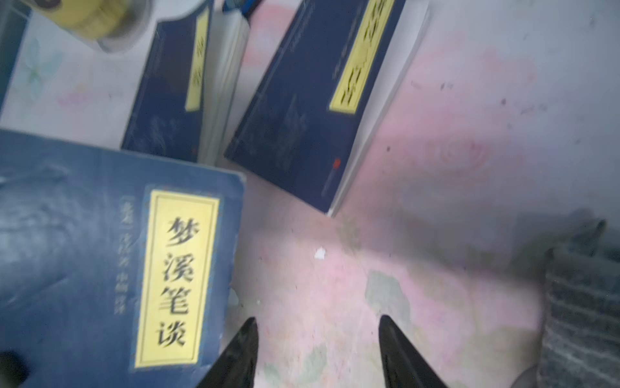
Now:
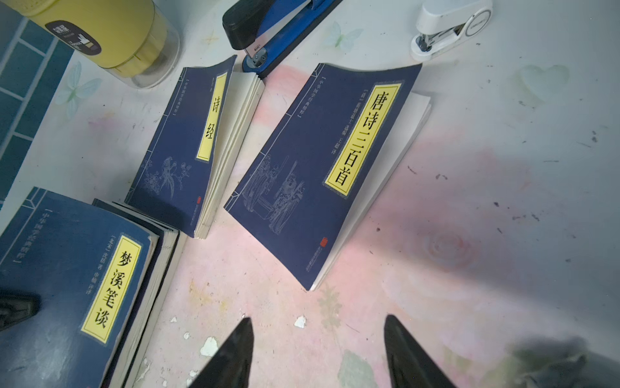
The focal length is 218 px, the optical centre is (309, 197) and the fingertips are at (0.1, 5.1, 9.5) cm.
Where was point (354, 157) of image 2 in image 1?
[357, 73]
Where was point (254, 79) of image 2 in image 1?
[238, 17]
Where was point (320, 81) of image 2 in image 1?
[310, 10]
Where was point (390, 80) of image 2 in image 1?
out of view
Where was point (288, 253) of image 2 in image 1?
[300, 185]
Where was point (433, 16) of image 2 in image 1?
out of view
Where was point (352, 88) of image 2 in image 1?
[346, 7]
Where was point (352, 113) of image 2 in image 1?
[349, 32]
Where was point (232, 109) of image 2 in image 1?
[219, 51]
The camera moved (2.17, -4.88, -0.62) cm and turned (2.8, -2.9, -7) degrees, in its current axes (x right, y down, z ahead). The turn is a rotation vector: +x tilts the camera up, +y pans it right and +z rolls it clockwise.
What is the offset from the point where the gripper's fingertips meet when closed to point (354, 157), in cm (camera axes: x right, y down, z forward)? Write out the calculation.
Same point in image 1: (357, 73)
Lens distortion: small, but non-square pixels can throw off triangulation
Depth by eye: about 19.6 cm
Right of the camera: about 4.0 cm
Down from the camera: about -3.4 cm
From the fingertips = (right, down, depth) - fingertips = (4.0, -3.4, 19.6) - (0.1, 5.1, 9.5) = (3.9, -8.5, 10.1) cm
Between the fingers? no
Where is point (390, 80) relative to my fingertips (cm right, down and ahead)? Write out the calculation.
Same point in image 1: out of view, so can't triangulate
Depth by eye: about 19.7 cm
Right of the camera: about 7.3 cm
Down from the camera: about -9.8 cm
From the fingertips = (right, down, depth) - fingertips = (7.3, -9.8, 19.7) - (0.1, 5.1, 9.5) = (7.2, -14.9, 10.2) cm
Between the fingers? no
